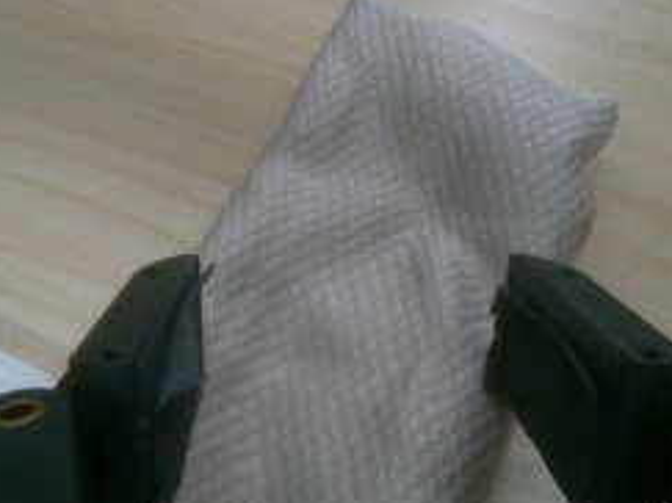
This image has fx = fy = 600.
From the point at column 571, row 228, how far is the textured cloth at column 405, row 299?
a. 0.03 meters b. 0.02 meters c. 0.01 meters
a. 0.03 meters
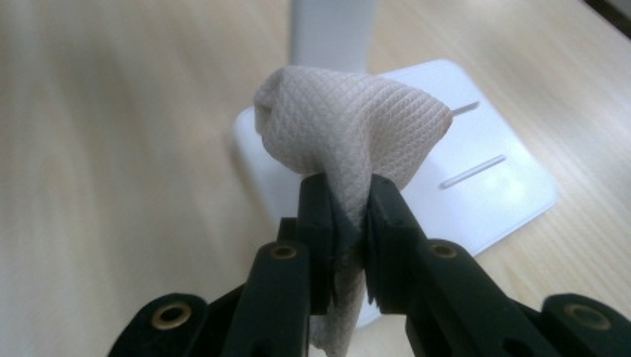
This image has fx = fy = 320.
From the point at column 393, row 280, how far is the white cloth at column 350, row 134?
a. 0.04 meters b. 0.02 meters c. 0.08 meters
a. 0.04 meters
